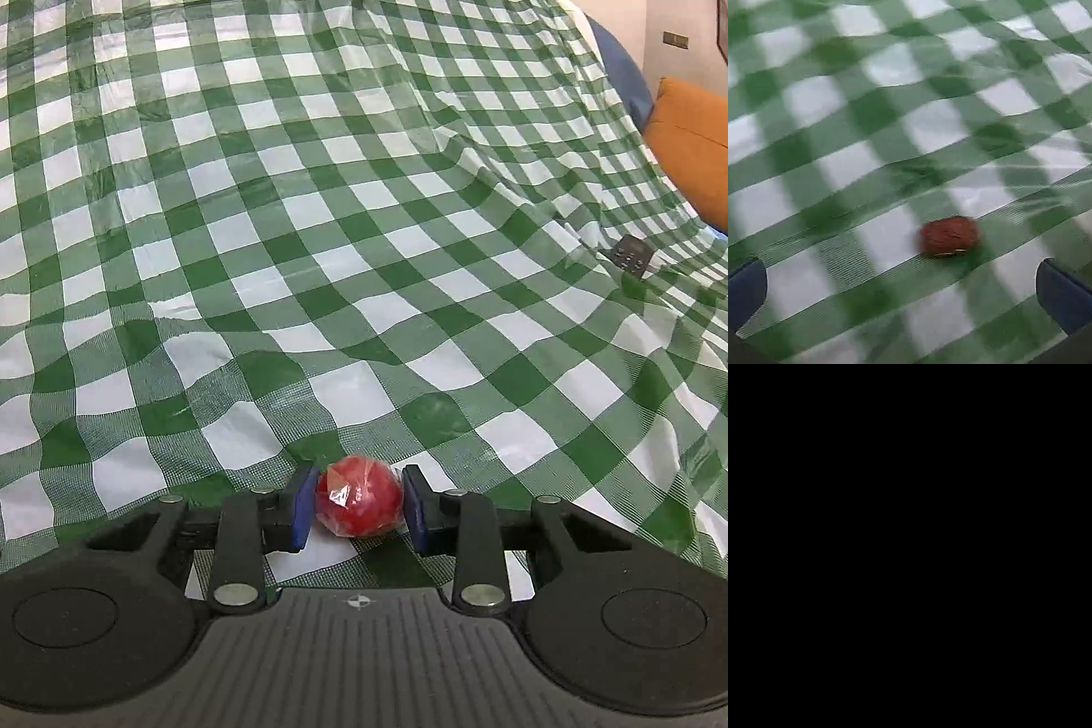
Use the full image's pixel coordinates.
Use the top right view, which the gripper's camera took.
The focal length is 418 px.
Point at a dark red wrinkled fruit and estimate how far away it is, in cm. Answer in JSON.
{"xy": [949, 238], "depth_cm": 22.6}
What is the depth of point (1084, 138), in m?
0.27
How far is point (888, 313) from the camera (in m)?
0.21
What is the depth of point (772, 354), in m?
0.20
